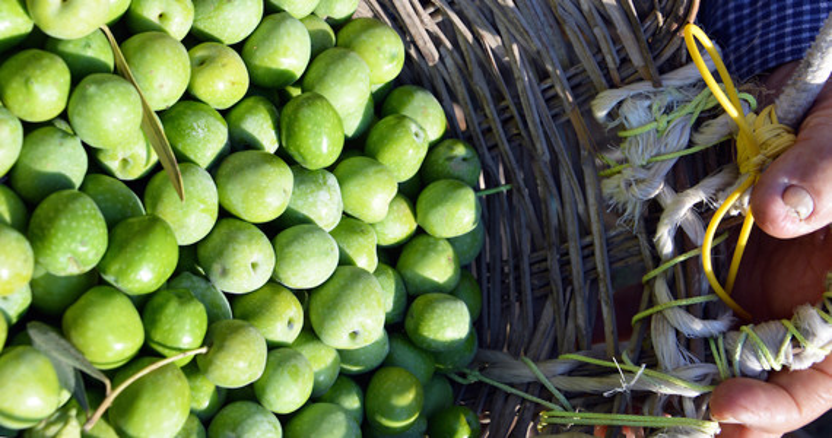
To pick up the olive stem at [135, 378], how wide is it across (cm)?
0.2 centimeters
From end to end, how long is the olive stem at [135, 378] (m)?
0.041 meters
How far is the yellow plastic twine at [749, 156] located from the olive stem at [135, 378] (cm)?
21.8 centimeters
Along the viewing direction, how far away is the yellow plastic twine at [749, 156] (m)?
0.383 meters
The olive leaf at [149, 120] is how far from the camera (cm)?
35.1 centimeters
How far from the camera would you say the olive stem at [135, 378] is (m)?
0.327 meters
